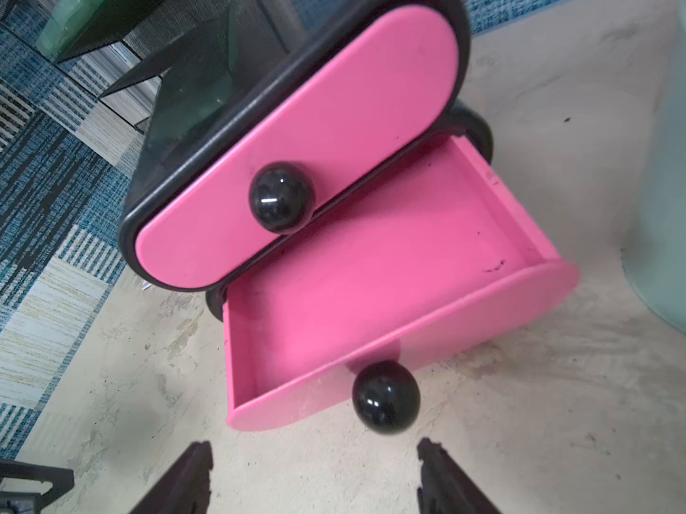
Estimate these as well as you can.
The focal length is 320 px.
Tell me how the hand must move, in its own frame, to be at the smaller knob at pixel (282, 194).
1.5 centimetres left, 5.7 centimetres up, 7.8 centimetres forward
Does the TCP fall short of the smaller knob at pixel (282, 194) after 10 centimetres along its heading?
no
